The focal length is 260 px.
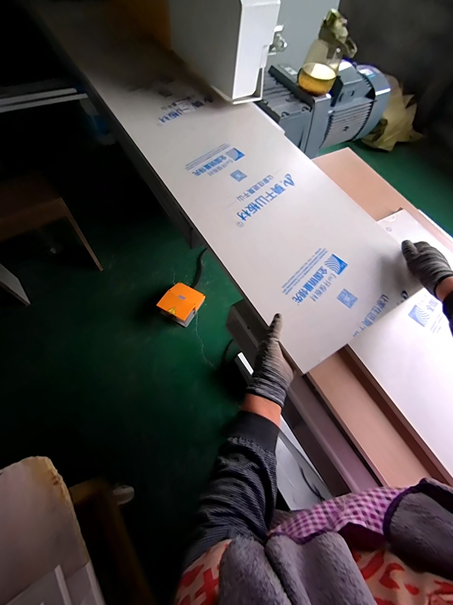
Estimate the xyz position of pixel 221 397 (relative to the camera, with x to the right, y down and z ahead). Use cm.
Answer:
(-2.3, 46.1, 128.7)

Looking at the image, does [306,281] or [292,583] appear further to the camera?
[306,281]

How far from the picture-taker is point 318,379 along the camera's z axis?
0.518 meters

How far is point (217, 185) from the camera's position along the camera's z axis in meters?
0.646

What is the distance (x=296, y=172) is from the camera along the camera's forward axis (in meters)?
0.695

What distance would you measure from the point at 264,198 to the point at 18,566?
3.039 ft

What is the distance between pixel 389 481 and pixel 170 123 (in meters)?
0.952

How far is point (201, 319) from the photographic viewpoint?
145.9 centimetres

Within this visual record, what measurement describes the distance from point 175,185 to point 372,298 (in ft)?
1.672

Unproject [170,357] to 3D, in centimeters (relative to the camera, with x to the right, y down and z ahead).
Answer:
(-29.2, 28.4, 137.3)

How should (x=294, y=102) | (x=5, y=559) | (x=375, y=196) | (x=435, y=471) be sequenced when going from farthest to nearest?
1. (x=294, y=102)
2. (x=375, y=196)
3. (x=5, y=559)
4. (x=435, y=471)

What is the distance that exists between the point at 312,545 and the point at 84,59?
4.469ft

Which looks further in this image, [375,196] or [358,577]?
[375,196]

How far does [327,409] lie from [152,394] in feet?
3.236

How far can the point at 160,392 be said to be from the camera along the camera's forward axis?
1.307 m

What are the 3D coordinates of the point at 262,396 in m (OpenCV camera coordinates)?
(0.057, 0.151, 0.422)

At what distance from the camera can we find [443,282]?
0.477 metres

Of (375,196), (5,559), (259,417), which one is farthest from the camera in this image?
(375,196)

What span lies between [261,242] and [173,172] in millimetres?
283

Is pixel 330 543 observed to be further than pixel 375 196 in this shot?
No

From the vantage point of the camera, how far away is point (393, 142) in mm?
2001

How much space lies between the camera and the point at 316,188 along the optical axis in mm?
671

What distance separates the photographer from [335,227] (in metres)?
0.614
